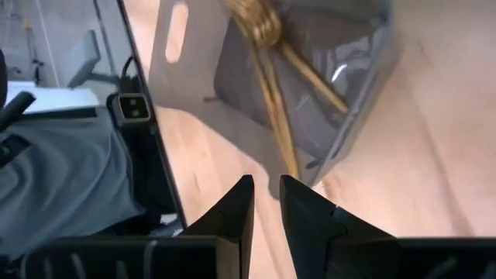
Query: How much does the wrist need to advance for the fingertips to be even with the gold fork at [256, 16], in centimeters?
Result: 17.9 centimeters
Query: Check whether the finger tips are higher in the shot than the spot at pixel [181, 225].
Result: yes
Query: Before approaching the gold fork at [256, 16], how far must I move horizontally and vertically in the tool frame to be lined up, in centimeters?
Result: left: 0.1 centimeters, up: 8.4 centimeters
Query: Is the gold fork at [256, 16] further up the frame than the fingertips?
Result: yes
